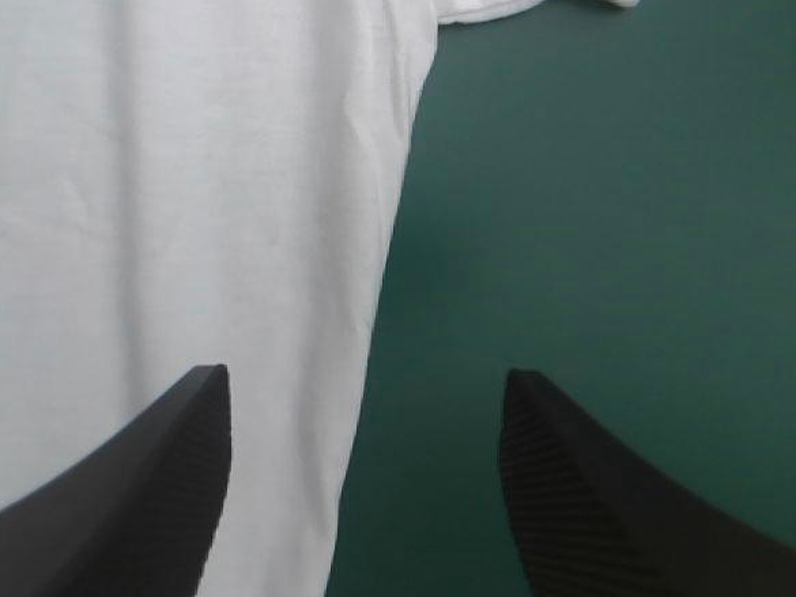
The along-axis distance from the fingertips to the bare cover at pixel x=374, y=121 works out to 4.2 inches.
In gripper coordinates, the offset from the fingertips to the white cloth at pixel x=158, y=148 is 2.5 inches left, 1.0 inches up and 3.9 inches forward.
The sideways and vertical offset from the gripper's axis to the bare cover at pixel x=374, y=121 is 0.1 inches right and 1.3 inches up.
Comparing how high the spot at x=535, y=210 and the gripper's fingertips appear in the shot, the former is higher.
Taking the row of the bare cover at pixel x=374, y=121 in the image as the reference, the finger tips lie below it.
